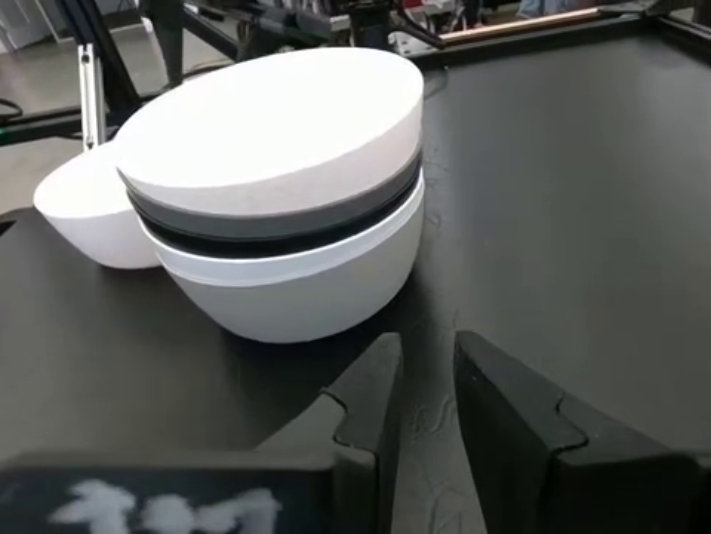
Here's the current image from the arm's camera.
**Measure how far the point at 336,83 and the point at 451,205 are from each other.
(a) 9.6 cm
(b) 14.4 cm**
b

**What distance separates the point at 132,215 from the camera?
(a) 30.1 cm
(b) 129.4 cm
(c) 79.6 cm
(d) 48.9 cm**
a

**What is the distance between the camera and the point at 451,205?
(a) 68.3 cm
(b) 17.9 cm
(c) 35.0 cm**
c

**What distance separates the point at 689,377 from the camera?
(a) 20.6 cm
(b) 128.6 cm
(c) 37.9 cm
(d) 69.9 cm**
a

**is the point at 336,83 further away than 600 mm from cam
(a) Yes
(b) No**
b

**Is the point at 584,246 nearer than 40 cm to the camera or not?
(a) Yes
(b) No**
a

